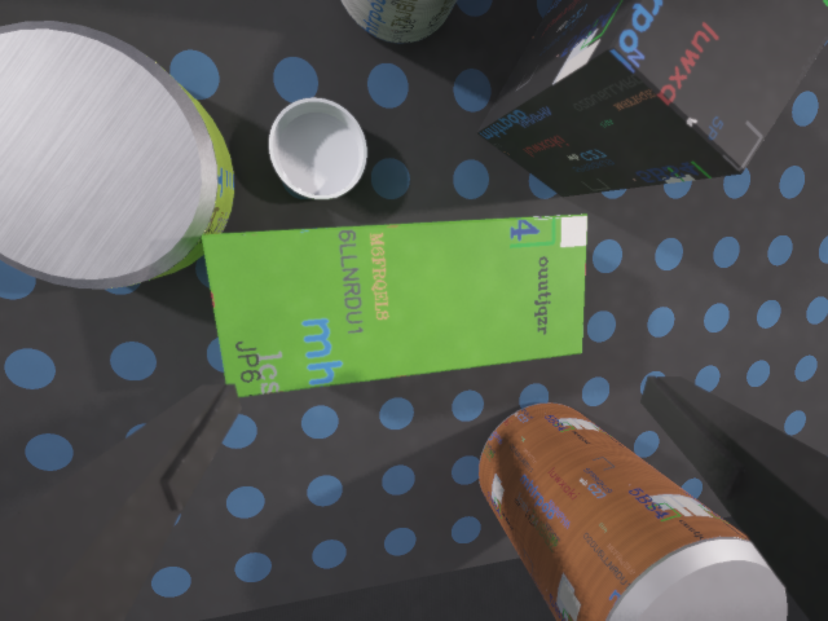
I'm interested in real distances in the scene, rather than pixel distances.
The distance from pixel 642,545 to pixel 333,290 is 13.2 centimeters.
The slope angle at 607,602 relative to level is 89 degrees.
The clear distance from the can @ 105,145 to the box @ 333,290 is 0.4 centimeters.
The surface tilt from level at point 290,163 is 1 degree.
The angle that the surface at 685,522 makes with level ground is 90 degrees.
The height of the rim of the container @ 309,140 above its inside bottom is 1.2 centimeters.
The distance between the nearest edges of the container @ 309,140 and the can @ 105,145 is 1.7 centimeters.
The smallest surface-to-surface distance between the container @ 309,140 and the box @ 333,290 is 1.2 centimeters.
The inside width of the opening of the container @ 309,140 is 3.6 centimeters.
